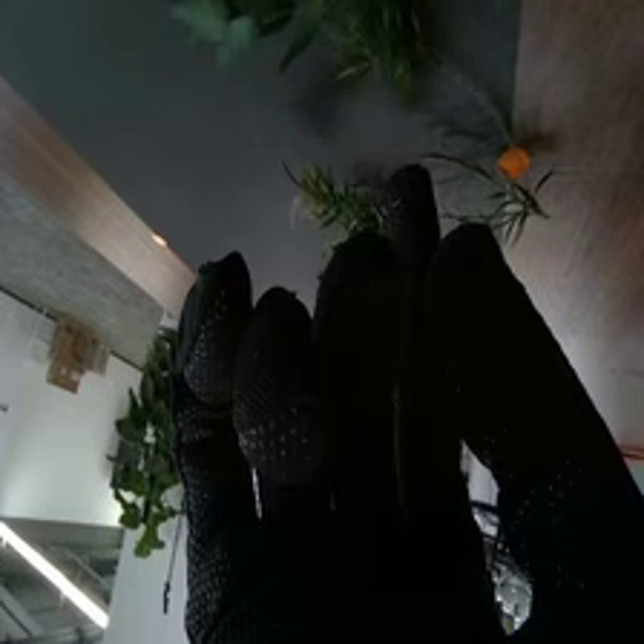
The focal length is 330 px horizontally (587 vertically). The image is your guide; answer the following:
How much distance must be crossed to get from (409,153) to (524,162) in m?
0.05

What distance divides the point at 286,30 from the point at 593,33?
109 millimetres

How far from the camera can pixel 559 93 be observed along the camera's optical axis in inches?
4.79

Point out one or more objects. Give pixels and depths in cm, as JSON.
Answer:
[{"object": "thin leafy stem", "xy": [518, 199], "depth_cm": 15.9}]

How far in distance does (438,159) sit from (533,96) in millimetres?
41

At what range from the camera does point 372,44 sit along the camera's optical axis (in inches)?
5.08

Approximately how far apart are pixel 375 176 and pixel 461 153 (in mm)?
44

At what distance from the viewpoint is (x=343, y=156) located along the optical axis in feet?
0.57

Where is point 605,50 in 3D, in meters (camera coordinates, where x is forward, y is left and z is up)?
(0.109, -0.094, 0.051)

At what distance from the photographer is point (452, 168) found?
0.16 m

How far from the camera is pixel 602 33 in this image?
0.11 metres

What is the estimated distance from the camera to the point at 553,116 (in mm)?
128

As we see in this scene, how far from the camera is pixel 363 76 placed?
139mm

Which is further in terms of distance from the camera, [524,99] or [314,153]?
[314,153]

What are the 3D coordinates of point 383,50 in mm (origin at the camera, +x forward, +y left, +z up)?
(128, -23, 60)

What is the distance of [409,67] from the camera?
0.13m
